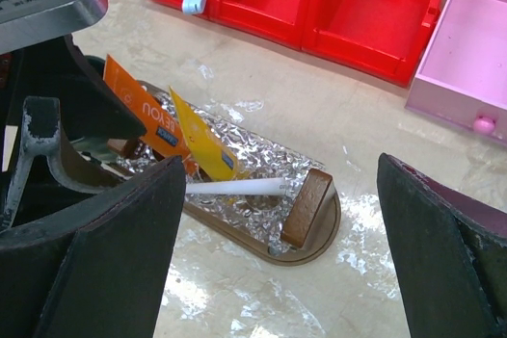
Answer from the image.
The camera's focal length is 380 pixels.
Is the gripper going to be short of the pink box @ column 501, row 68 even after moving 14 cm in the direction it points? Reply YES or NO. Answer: YES.
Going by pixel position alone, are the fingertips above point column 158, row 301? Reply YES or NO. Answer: YES.
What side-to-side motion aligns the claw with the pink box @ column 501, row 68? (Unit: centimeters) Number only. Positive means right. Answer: 23.4
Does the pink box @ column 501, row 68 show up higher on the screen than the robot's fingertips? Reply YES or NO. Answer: YES.
